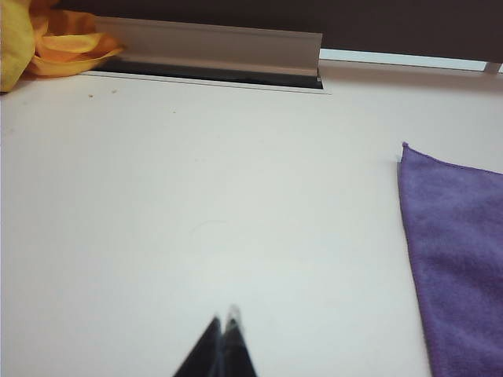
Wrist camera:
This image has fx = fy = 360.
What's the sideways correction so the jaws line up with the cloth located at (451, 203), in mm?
Right: 184 mm
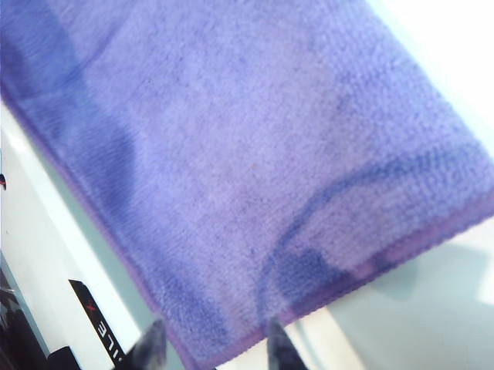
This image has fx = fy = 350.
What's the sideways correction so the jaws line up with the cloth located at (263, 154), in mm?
Right: 12 mm
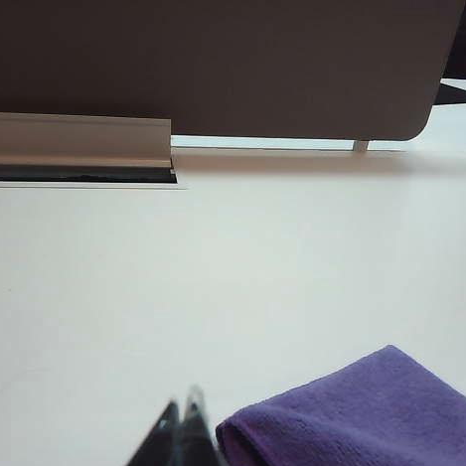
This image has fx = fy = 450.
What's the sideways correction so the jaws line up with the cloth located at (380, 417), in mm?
Right: 96 mm
